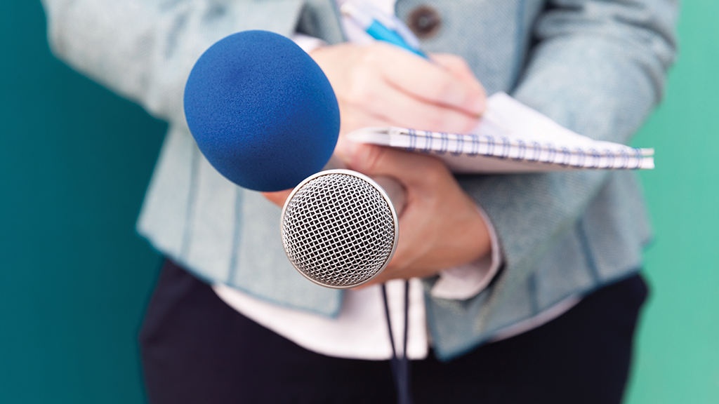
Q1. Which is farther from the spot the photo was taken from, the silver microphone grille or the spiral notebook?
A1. the spiral notebook

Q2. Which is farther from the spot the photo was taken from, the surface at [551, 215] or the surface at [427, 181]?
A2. the surface at [551, 215]

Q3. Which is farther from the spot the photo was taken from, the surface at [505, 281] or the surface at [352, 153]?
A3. the surface at [505, 281]

